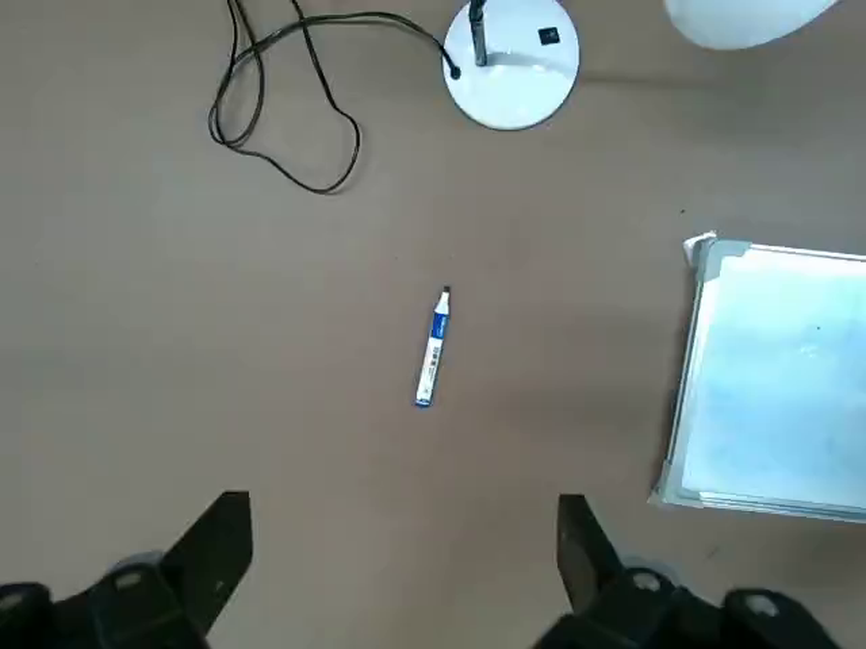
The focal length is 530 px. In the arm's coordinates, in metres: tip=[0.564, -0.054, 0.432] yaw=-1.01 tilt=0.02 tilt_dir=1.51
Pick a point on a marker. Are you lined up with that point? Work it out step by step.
Marker: at (440, 314)
Going straight down, the gripper lands at: (440, 334)
Error right in the picture ~ -0.001 m
Error up in the picture ~ 0.022 m
Picture right, in the arm's axes = (cos(yaw), sin(yaw)) = (cos(-1.01), sin(-1.01)) = (0.532, -0.847)
Picture up, in the arm's axes = (-sin(yaw), cos(yaw)) = (0.847, 0.532)
Move = error right * picture right + error up * picture up = -0.001 * (0.532, -0.847) + 0.022 * (0.847, 0.532) = (0.018, 0.013) m
Target = tip + move = (0.564, -0.054) + (0.018, 0.013) = (0.582, -0.041) m
Length of the move = sqrt(0.018**2 + 0.013**2) = 0.022 m
Lined up (within 0.02 m)? 0.022 >= 0.02, so no
